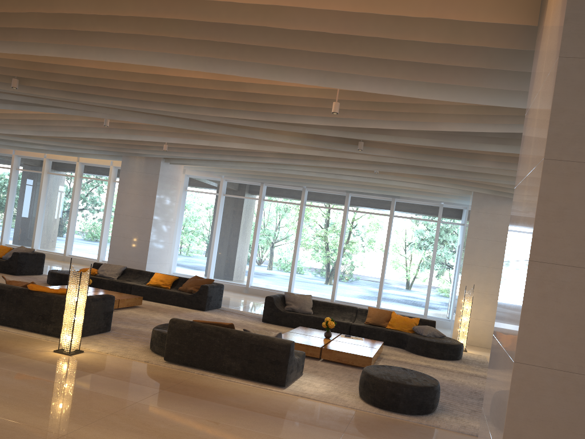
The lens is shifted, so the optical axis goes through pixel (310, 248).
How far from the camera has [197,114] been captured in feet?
26.4

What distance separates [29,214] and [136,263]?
6.93 metres

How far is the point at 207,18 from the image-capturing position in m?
4.83

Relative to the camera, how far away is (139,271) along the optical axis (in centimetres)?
1234

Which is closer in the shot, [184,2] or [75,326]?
[184,2]

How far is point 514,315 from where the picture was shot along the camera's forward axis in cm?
332

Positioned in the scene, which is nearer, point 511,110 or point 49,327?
point 511,110

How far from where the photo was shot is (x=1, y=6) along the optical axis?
17.6ft

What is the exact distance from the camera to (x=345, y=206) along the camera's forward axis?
15.2m

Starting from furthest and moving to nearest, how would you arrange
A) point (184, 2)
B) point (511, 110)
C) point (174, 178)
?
point (174, 178) > point (511, 110) > point (184, 2)

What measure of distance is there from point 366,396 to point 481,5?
4.25 metres

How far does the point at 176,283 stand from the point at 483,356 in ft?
23.2

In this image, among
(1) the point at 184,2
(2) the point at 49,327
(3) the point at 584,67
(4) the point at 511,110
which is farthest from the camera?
(2) the point at 49,327

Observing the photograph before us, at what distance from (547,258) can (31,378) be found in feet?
16.5

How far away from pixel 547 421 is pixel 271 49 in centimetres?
424

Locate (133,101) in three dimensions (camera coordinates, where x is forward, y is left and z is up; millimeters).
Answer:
(7828, 2721, 2275)

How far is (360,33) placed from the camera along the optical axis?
183 inches

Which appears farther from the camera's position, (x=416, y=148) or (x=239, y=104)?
(x=416, y=148)

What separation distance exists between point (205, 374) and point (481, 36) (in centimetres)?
478

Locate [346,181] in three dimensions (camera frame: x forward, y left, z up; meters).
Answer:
(14.24, -1.02, 1.89)

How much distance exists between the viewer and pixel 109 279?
1178 cm

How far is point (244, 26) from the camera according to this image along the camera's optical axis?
5.04m

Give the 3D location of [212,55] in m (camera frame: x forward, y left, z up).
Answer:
(5.32, 1.02, 2.03)
